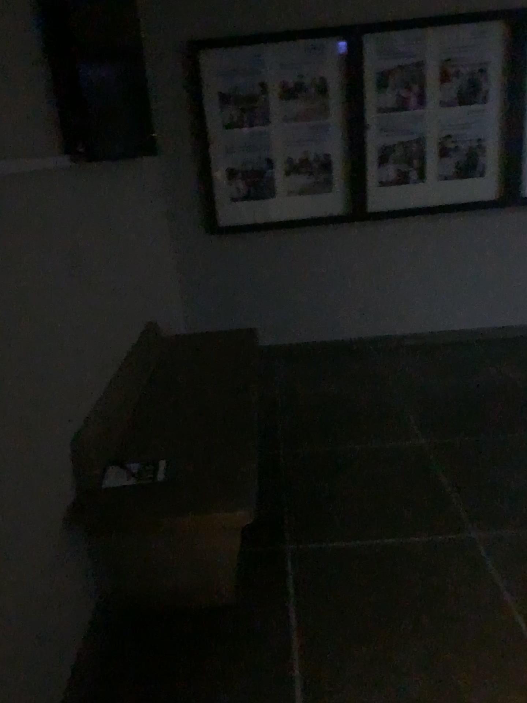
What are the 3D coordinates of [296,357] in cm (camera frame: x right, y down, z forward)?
(23, 9, 394)

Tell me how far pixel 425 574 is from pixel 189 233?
103 inches

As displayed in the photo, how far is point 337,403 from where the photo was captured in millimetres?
3238

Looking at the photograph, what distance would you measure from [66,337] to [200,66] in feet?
7.61

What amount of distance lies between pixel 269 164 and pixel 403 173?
0.86 m

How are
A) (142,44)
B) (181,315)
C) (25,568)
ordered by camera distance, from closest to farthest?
(25,568) → (142,44) → (181,315)

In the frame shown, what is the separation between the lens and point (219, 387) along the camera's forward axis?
96.0 inches

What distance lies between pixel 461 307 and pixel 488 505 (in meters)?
2.01

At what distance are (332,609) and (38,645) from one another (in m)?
0.87

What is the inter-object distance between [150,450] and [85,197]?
3.25 feet

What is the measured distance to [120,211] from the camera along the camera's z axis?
2.74m

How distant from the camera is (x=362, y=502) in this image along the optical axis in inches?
92.9

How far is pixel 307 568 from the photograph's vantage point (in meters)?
2.03

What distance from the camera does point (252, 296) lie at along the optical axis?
13.1ft

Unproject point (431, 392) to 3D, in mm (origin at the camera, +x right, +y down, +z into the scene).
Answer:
(944, 274, 3260)

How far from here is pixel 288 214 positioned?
3.79 m

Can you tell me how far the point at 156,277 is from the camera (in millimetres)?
3385

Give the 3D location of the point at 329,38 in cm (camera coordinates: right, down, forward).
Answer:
(40, -180, 344)

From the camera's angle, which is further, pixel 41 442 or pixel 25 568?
pixel 41 442

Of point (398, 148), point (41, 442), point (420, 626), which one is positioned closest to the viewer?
point (41, 442)

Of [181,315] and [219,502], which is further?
[181,315]

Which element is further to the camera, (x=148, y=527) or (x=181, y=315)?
(x=181, y=315)

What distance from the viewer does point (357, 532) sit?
7.15 feet
